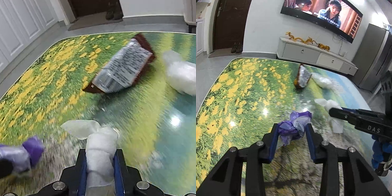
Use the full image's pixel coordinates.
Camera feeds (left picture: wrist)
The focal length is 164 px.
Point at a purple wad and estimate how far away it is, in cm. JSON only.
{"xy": [15, 156], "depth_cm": 13.3}
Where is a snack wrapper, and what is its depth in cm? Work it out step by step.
Pixel: (123, 68)
Edge pixels: (110, 59), (134, 84)
Size in pixels = sqrt((134 - 110)^2 + (84 - 59)^2) = 35 px
Real size: about 4.2 cm
Depth = focal length * real size / size in pixels = 164 * 4.2 / 35 = 19.7 cm
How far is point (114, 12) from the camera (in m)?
1.649
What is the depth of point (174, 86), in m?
0.161
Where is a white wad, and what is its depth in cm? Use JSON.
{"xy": [100, 151], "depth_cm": 11.1}
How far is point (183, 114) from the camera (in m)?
0.151
